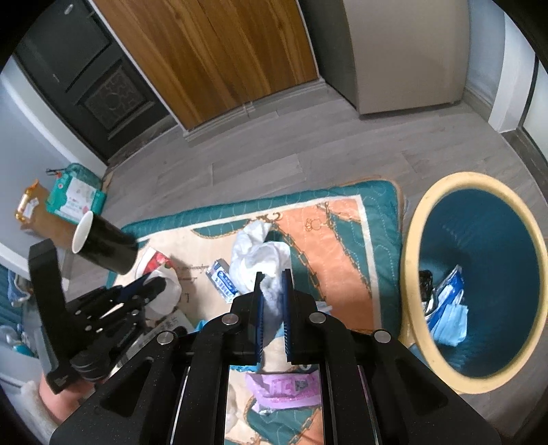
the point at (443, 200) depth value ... 18.7cm.
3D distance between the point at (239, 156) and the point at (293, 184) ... 25.6cm.
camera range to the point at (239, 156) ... 71.4cm.
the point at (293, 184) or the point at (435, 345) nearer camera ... The point at (435, 345).
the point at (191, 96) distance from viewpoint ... 64.8cm.
